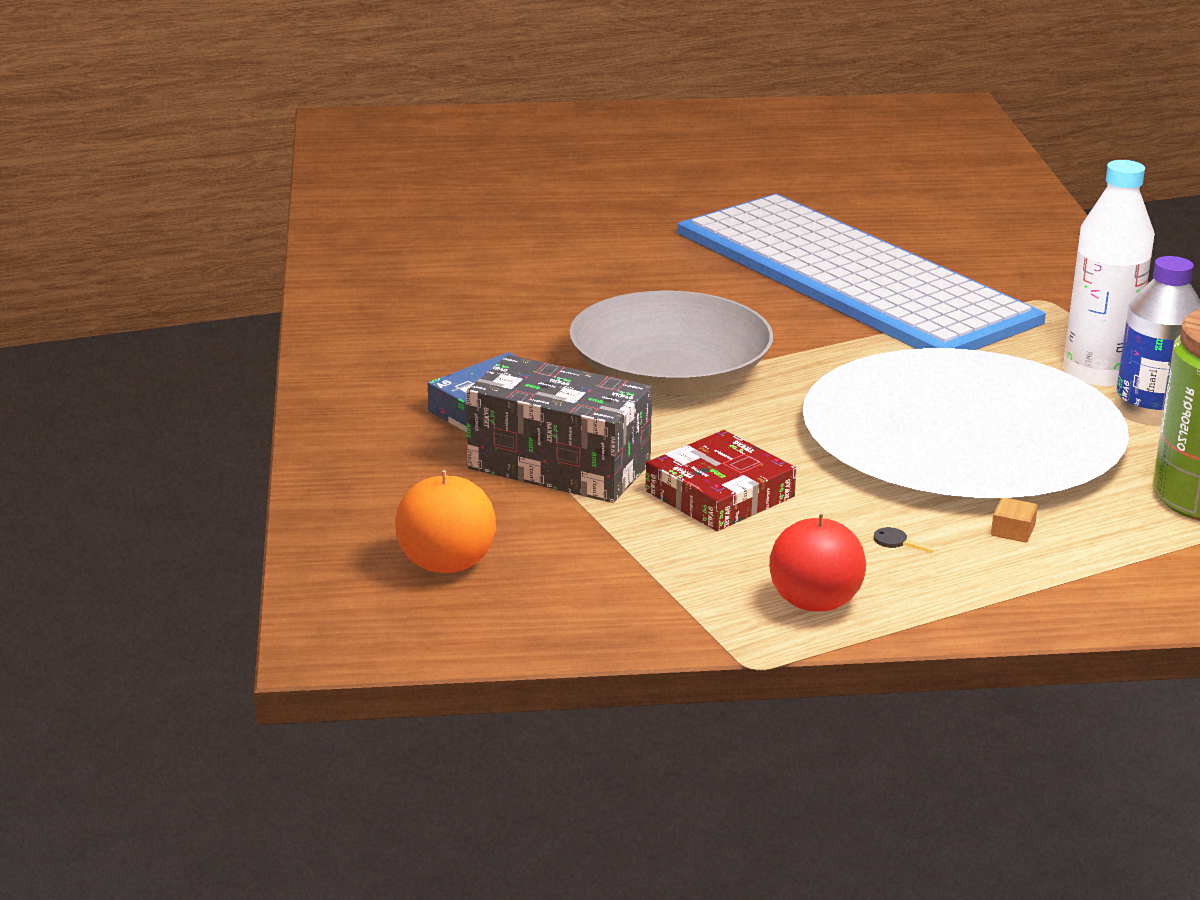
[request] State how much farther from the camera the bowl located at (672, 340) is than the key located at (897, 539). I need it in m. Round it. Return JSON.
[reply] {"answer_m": 0.3}
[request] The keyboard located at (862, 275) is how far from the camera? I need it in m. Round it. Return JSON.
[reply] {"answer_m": 2.0}
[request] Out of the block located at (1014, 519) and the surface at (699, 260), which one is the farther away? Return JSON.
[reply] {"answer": "surface at (699, 260)"}
